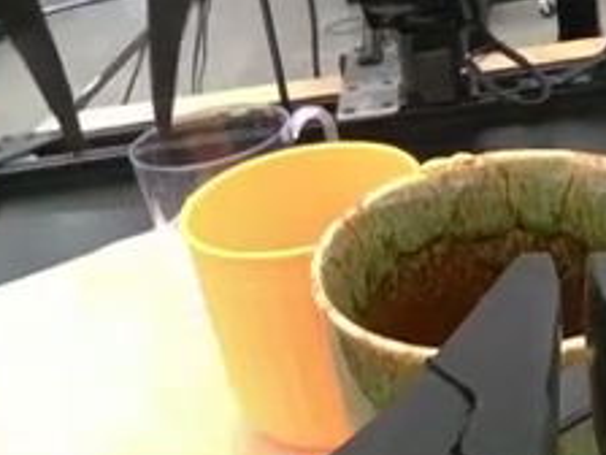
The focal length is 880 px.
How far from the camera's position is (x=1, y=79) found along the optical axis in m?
4.197

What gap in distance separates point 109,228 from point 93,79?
121.56 inches

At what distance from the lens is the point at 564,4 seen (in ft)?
3.023

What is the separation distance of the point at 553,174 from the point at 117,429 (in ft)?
0.702

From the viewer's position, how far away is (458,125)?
684 millimetres

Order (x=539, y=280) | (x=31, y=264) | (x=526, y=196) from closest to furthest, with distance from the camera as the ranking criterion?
(x=539, y=280) → (x=526, y=196) → (x=31, y=264)

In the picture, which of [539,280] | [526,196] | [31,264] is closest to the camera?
[539,280]

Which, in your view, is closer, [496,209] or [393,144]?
[496,209]

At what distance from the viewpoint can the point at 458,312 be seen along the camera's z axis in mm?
268

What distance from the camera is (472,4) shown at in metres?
0.669

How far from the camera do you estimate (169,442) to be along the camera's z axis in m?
0.364

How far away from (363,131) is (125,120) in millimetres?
239

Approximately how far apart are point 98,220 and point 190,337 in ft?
0.879

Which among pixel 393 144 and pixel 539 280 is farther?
pixel 393 144

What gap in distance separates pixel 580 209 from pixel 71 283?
12.54 inches

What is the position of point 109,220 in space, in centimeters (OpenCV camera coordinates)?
(-13.2, -0.7, 66.5)

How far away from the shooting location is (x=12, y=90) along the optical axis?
13.151ft

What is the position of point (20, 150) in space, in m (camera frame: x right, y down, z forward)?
(-0.226, -0.066, 0.781)

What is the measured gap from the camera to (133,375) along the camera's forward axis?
0.409 metres

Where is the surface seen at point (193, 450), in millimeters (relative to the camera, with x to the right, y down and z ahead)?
(-39, 83, 355)

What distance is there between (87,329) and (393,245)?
0.777ft

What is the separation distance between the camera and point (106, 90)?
3.642 m
